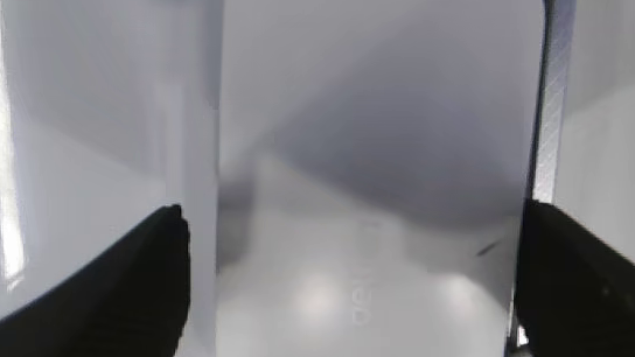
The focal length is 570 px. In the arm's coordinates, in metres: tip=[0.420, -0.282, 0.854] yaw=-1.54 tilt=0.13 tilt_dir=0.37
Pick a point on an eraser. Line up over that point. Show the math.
Eraser: pixel (376, 165)
Spot straight below the gripper: (349, 239)
Gap right in the picture ≈ 0.006 m
Gap up in the picture ≈ 0.018 m
Picture right, in the arm's axes = (cos(yaw), sin(yaw)) = (cos(-1.54), sin(-1.54)) = (0.031, -1.000)
Picture up, in the arm's axes = (-sin(yaw), cos(yaw)) = (1.000, 0.031)
Move = gap right · picture right + gap up · picture up = 0.006 · (0.031, -1.000) + 0.018 · (1.000, 0.031) = (0.018, -0.005) m
New position = tip + move = (0.420, -0.282) + (0.018, -0.005) = (0.438, -0.287) m
Length of the move = √(0.018² + (-0.005)²) = 0.019 m
Lined up to begin with (within 0.02 m)? 0.019 < 0.02, so yes
